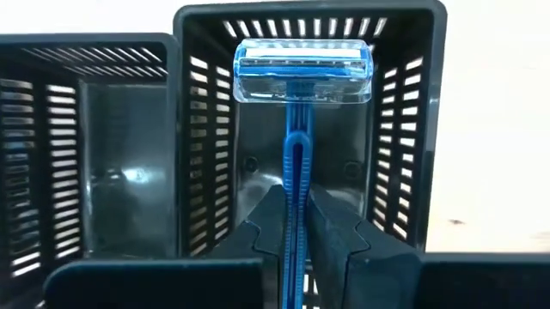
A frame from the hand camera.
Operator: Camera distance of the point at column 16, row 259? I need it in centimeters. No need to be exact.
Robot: 16 cm
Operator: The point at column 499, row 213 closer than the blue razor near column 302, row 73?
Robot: no
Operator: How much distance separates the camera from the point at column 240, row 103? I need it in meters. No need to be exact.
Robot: 0.17 m
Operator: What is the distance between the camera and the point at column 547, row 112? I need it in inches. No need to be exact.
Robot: 6 in
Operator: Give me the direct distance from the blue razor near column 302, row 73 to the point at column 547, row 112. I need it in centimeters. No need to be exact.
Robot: 16 cm
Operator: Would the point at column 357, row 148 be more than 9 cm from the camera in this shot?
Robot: yes
